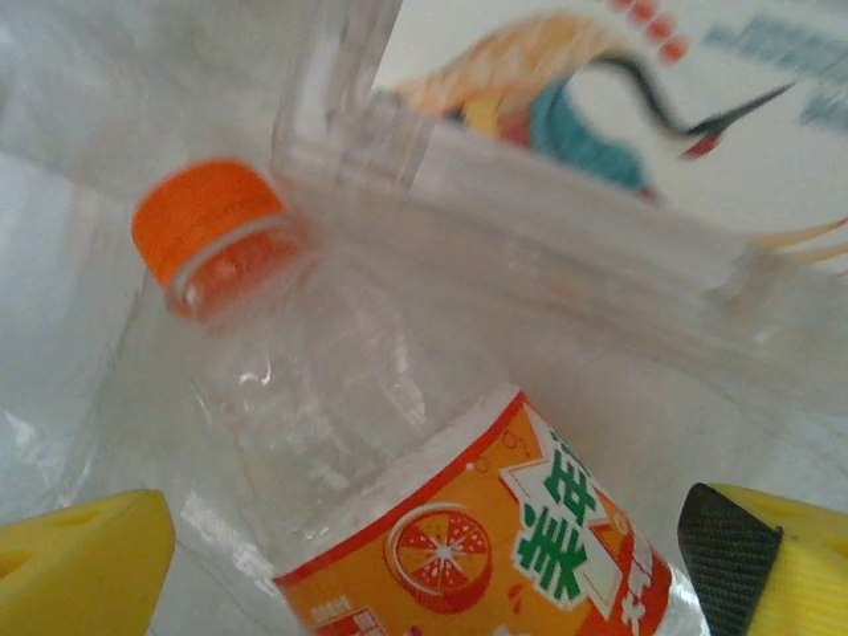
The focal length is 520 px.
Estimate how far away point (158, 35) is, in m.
0.13
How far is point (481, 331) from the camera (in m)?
0.12
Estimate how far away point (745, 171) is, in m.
0.07
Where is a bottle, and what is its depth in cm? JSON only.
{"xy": [419, 506], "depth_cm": 7.3}
